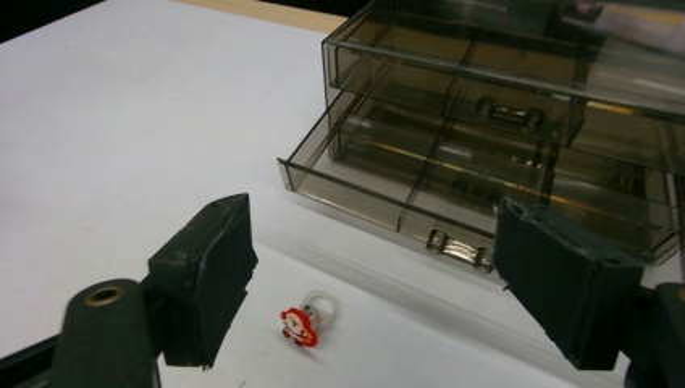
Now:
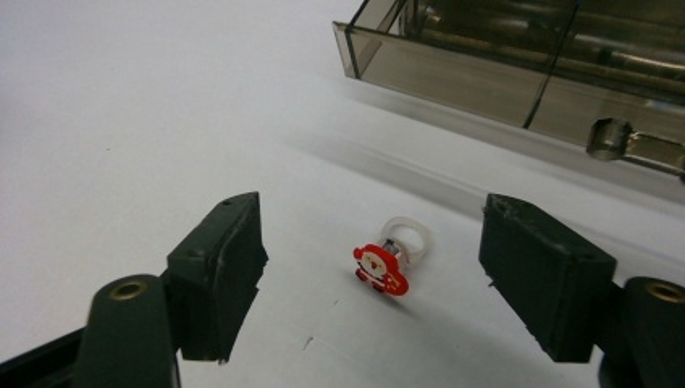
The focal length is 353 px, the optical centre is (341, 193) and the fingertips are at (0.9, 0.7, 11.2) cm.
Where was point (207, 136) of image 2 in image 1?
[176, 223]
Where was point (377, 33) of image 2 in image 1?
[303, 169]
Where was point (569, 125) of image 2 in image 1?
[420, 231]
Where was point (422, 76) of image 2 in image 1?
[336, 196]
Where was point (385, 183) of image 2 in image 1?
[309, 265]
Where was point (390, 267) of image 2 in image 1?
[305, 324]
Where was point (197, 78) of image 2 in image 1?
[173, 177]
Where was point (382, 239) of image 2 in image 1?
[302, 305]
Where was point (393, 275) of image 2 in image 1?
[307, 331]
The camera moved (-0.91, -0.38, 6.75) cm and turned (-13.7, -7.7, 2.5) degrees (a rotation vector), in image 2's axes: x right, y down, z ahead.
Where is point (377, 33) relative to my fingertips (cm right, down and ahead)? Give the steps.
Same point in image 1: (303, 169)
Lens distortion: small
Without the rotation = (303, 169) rotated by (13.7, 7.7, -2.5) degrees = (347, 82)
Disparity in y = 82 − 33 = 49 px
Pixels from centre = 82 − 193 = -111 px
Depth = (focal length × move down − pixels from centre × move ahead) / disparity = (353 × (-0.38) − (-111) × 6.75) / 49 = (-134.14 − (-749.25)) / 49 = 615.11 / 49 = 12.6 cm
Right of the camera = (x − centre x) × depth / focal length = (377 − 341) × 12.6 / 353 = 1.3 cm
Down from the camera = (y − centre y) × depth / focal length = (33 − 193) × 12.6 / 353 = -5.7 cm
From the fingertips = (right, down, depth) − fingertips = (1.3, -5.7, 12.6) − (0.9, 0.7, 11.2) = (0.4, -6.4, 1.4) cm
Would the fingertips close on that exact spot? no
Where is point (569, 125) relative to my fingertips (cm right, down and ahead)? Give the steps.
Same point in image 1: (420, 231)
Lens distortion: small
Without the rotation = (420, 231) rotated by (13.7, 7.7, -2.5) degrees = (472, 141)
Disparity in x = 472 − 569 = -97 px
Pixels from centre = 472 − 341 = 131 px
Depth = (focal length × move right − pixels from centre × move ahead) / disparity = (353 × (-0.91) − 131 × 6.75) / (-97) = (-321.23 − 884.25) / (-97) = -1205.48 / (-97) = 12.4 cm
Right of the camera = (x − centre x) × depth / focal length = (569 − 341) × 12.4 / 353 = 8.0 cm
Down from the camera = (y − centre y) × depth / focal length = (125 − 193) × 12.4 / 353 = -2.4 cm
From the fingertips = (right, down, depth) − fingertips = (8.0, -2.4, 12.4) − (0.9, 0.7, 11.2) = (7.1, -3.1, 1.2) cm
Would the fingertips close on that exact spot? no
